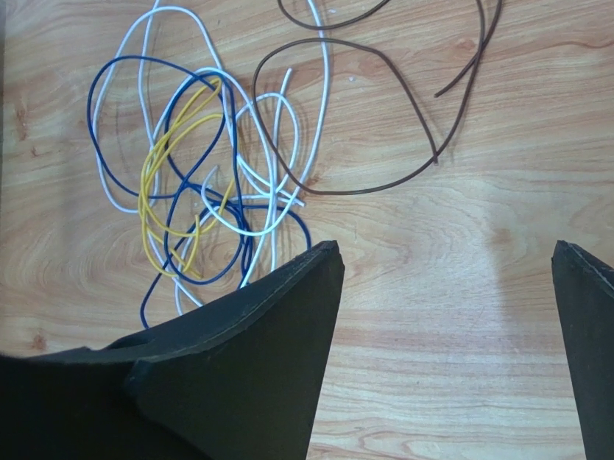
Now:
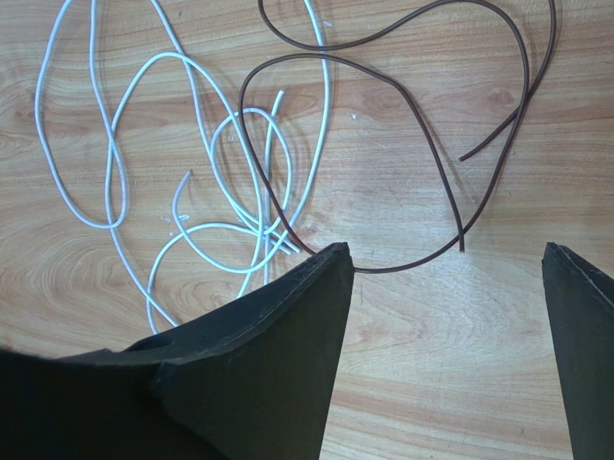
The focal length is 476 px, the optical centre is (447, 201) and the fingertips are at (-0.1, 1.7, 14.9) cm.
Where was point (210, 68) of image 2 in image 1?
[239, 60]
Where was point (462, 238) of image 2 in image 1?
[437, 159]
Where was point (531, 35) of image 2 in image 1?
out of view
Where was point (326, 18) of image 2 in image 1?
[331, 6]
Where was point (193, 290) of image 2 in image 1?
[210, 253]
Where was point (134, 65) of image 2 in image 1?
[177, 68]
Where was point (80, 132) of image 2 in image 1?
[129, 128]
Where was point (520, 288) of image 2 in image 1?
[489, 202]
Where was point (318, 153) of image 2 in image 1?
[322, 113]
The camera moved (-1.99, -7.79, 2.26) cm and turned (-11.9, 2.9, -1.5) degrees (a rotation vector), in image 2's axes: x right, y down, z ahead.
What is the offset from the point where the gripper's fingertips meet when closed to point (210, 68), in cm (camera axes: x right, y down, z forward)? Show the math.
Match in image 1: (239, 60)
Lens distortion: small
With the camera's turn undone = (239, 60) rotated by (11.9, -2.9, 1.5) degrees = (194, -68)
Parallax in y = -68 - 68 = -136 px
Pixels from centre = -68 - 201 = -269 px
Depth = (focal length × move down - pixels from centre × move ahead) / parallax = (476 × (-7.79) - (-269) × 2.26) / (-136) = (-3708.04 - (-607.94)) / (-136) = -3100.1 / (-136) = 22.8 cm
Right of the camera = (x - centre x) × depth / focal length = (210 - 447) × 22.8 / 476 = -11.4 cm
Down from the camera = (y - centre y) × depth / focal length = (68 - 201) × 22.8 / 476 = -6.4 cm
From the fingertips = (right, down, depth) - fingertips = (-11.4, -6.4, 22.8) - (-0.1, 1.7, 14.9) = (-11.3, -8.1, 7.9) cm
Would the fingertips close on that exact spot? no
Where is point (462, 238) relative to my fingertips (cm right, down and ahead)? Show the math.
Match in image 1: (437, 159)
Lens distortion: small
With the camera's turn undone = (437, 159) rotated by (11.9, -2.9, 1.5) degrees = (414, 55)
Parallax in y = 55 - 238 = -183 px
Pixels from centre = 55 - 201 = -146 px
Depth = (focal length × move down - pixels from centre × move ahead) / parallax = (476 × (-7.79) - (-146) × 2.26) / (-183) = (-3708.04 - (-329.96)) / (-183) = -3378.08 / (-183) = 18.5 cm
Right of the camera = (x - centre x) × depth / focal length = (462 - 447) × 18.5 / 476 = 0.6 cm
Down from the camera = (y - centre y) × depth / focal length = (238 - 201) × 18.5 / 476 = 1.4 cm
From the fingertips = (right, down, depth) - fingertips = (0.6, 1.4, 18.5) - (-0.1, 1.7, 14.9) = (0.7, -0.3, 3.6) cm
Would the fingertips close on that exact spot? no
